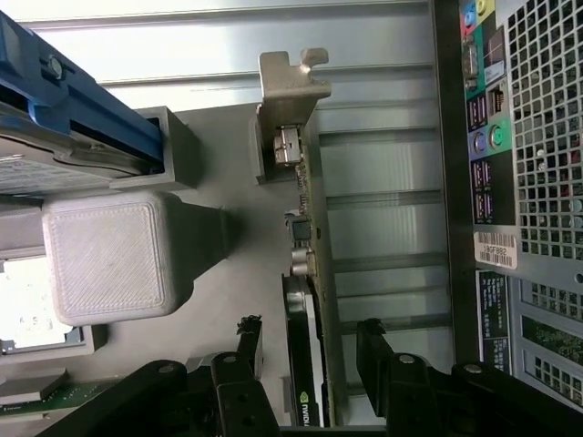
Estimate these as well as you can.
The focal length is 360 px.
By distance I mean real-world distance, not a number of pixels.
[request] Say how far point (559, 207) is from point (458, 396). Use a full sentence.
[reply] The real-world distance between point (559, 207) and point (458, 396) is approximately 9.9 centimeters.
[request] Range to point (456, 119)? Tell me briefly.
[reply] In camera coordinates, point (456, 119) has a depth of 20.7 centimeters.
[request] Along the camera's viewing axis, how much farther is point (481, 72) than point (70, 83)? Use a full sentence.
[reply] The additional distance from the camera to point (481, 72), beyond point (70, 83), is 9.1 centimeters.
[request] Taking point (428, 403) as the reference, how far behind it is point (559, 207) in depth? Tell me briefly.
[reply] The extra depth of point (559, 207) over point (428, 403) is 6.4 centimeters.
[request] which is nearer, point (534, 27) or point (458, 396)
Use a full sentence.
[reply] When point (534, 27) and point (458, 396) are compared by distance to the camera, the closer is point (458, 396).
